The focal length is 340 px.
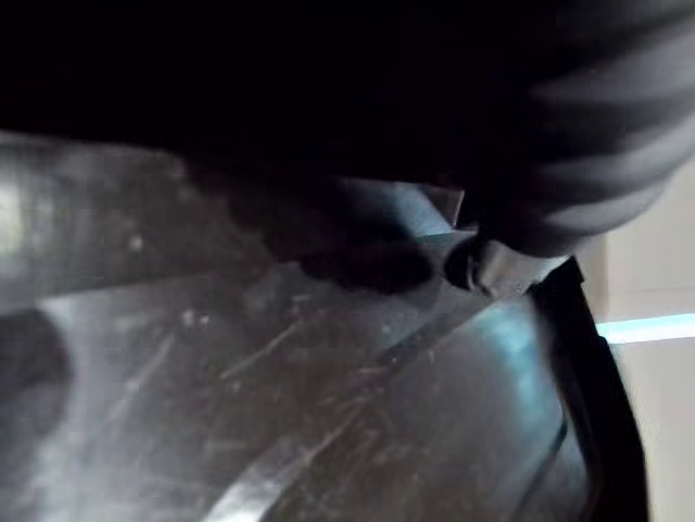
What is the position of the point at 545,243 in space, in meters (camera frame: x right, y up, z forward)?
(0.039, 0.008, 0.070)

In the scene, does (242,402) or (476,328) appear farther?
(476,328)

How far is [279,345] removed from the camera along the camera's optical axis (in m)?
0.072

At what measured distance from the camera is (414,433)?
0.107 meters

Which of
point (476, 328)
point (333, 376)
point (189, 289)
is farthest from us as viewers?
point (476, 328)

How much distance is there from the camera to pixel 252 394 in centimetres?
6.8

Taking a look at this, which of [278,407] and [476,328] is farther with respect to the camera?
[476,328]

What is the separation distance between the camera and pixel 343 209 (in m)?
0.085

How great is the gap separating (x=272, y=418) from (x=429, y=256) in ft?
0.217

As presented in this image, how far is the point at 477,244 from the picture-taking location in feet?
0.283

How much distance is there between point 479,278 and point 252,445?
67 millimetres

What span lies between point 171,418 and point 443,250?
0.087 metres

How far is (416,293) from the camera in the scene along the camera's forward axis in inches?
4.15

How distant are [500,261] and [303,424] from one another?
59 mm

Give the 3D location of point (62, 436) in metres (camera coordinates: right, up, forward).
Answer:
(-0.041, -0.022, 0.047)

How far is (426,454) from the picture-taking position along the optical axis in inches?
4.40

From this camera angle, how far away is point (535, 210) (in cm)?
6.4

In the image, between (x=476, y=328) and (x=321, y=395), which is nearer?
(x=321, y=395)

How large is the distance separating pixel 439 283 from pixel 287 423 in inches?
2.56

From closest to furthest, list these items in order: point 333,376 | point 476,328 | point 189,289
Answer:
point 189,289
point 333,376
point 476,328

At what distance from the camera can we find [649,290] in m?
0.549

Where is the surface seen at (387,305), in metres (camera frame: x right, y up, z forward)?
(0.009, -0.007, 0.096)

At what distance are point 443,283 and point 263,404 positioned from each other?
7.0 centimetres
